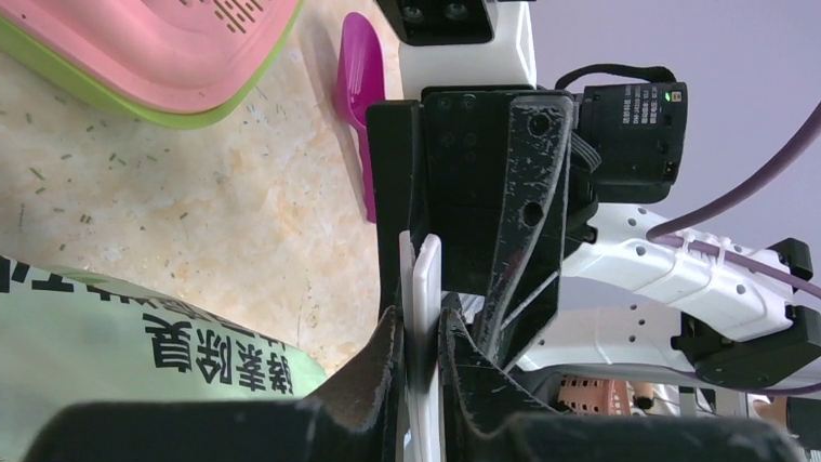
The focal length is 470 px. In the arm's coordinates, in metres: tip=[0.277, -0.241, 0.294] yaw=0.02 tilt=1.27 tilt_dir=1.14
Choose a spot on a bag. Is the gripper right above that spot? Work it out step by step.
Bag: at (73, 338)
Where the gripper would land: (222, 324)
Gap right in the picture ≈ -0.064 m
Gap up in the picture ≈ -0.006 m
Picture right, in the arm's axes = (cos(yaw), sin(yaw)) = (cos(0.02), sin(0.02)) = (1.000, 0.020)
Picture up, in the arm's axes = (-sin(yaw), cos(yaw)) = (-0.020, 1.000)
Move = gap right × picture right + gap up × picture up = -0.064 × (1.000, 0.020) + (-0.006) × (-0.020, 1.000) = (-0.064, -0.007) m
Goal = tip + move = (0.277, -0.241) + (-0.064, -0.007) = (0.213, -0.248) m
Distance to move = √((-0.064)² + (-0.007)²) = 0.064 m
Lined up (within 0.02 m)? 0.064 ≥ 0.02, so no
